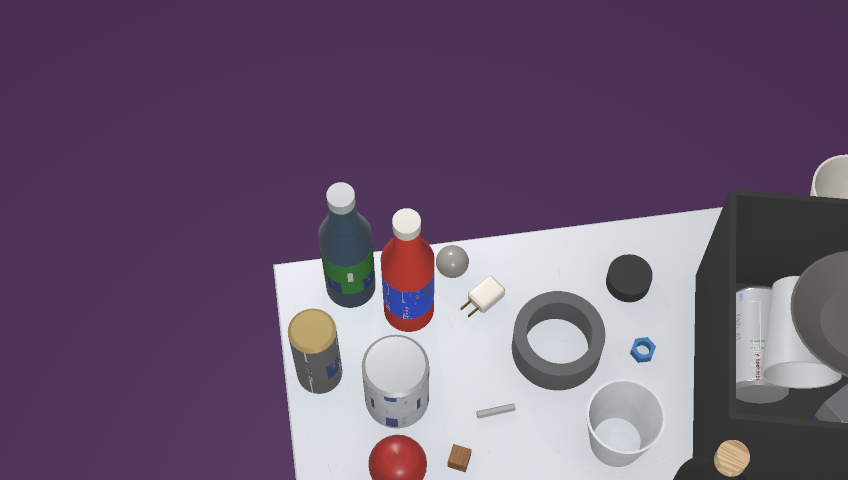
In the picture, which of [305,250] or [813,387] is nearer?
[813,387]

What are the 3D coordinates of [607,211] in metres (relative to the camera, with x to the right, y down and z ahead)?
(0.352, -0.055, 2.735)

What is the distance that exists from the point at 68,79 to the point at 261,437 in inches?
34.11

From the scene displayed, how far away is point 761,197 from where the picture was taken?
1.525 metres

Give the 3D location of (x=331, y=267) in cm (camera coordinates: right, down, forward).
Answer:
(-10.5, 3.1, 161.7)

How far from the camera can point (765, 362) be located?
61.09 inches

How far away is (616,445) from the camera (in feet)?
5.334

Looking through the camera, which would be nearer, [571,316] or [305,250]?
[571,316]

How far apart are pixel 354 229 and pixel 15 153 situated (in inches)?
56.70

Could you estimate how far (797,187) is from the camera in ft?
9.046

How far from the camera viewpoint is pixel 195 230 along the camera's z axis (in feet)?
8.917

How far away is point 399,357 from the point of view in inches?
61.44

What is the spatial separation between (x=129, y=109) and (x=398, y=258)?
4.711ft

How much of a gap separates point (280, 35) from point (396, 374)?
59.08 inches

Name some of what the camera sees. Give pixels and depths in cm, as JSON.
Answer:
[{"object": "cup", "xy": [624, 421], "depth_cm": 163.9}]

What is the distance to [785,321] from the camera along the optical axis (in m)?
1.552

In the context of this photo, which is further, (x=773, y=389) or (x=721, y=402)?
(x=773, y=389)

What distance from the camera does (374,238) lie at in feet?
8.890
